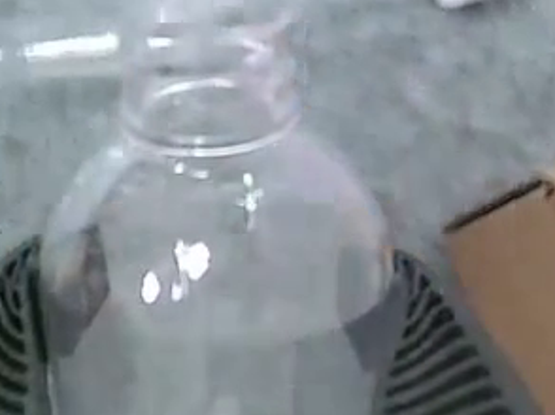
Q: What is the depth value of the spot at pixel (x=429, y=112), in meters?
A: ~0.254 m
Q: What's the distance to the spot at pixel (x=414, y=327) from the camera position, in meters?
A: ~0.113 m
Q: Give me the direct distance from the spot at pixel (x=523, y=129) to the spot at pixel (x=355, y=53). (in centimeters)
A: ~5.7 cm
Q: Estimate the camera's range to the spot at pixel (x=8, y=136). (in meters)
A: ~0.216 m
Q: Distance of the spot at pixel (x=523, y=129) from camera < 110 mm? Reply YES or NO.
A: NO
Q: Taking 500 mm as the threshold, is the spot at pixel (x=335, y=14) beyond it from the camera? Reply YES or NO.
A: NO
